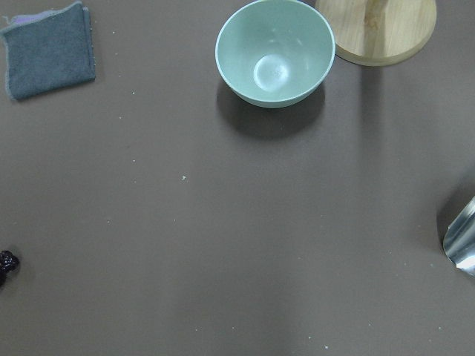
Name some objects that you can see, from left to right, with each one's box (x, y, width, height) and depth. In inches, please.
- gray cloth: [0, 1, 95, 99], 18.8 in
- black plastic object: [0, 251, 19, 35], 16.0 in
- light green bowl: [215, 0, 120, 108], 17.1 in
- round wooden board: [315, 0, 122, 66], 16.8 in

